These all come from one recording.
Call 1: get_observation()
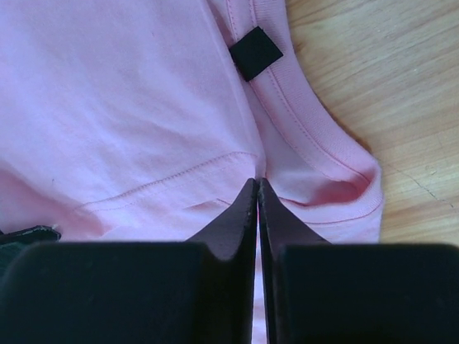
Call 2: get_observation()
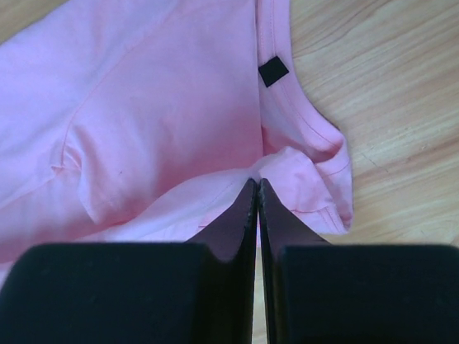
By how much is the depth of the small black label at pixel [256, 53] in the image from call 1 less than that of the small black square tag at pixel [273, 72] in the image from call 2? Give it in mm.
110 millimetres.
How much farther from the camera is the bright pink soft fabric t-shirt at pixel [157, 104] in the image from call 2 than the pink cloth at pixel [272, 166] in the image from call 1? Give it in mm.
97 millimetres.
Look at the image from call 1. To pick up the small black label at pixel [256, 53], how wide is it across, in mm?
18 millimetres.
